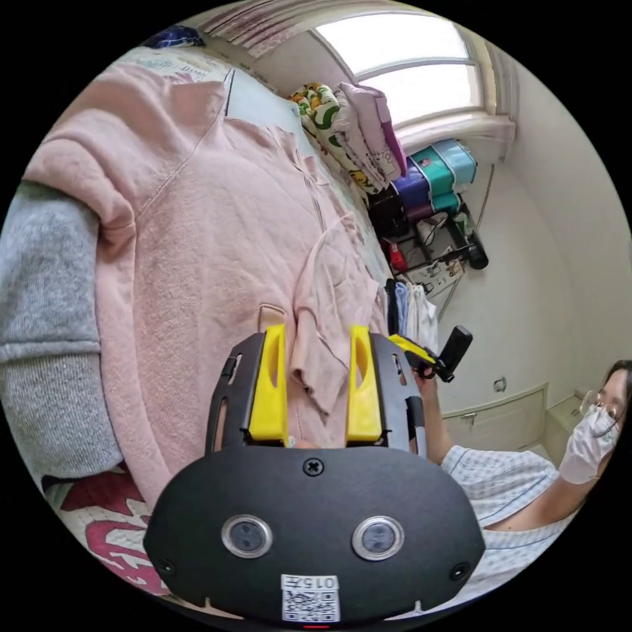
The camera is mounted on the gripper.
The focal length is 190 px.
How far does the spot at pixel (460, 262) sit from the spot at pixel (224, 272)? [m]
I'd say 3.586 m.
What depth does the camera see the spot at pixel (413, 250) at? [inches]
About 118.2 in from the camera.
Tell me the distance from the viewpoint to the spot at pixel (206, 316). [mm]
Roughly 184 mm.
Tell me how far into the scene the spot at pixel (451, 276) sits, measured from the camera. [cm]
I'd say 270.5 cm.
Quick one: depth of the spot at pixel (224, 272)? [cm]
The spot at pixel (224, 272) sits about 21.2 cm away.
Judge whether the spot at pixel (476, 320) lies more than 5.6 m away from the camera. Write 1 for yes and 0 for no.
0
